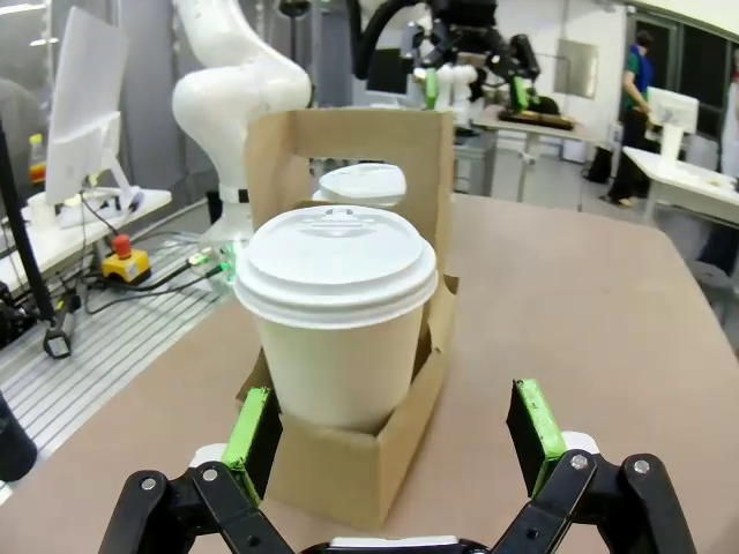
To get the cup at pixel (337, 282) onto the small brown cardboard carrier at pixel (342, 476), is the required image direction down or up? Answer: down
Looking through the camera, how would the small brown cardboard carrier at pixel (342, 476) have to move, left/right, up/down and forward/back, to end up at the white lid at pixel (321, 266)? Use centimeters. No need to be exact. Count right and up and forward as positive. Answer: 0, 11, -5
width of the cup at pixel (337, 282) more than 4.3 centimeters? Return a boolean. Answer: True
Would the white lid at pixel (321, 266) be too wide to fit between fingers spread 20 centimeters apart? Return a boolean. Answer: False
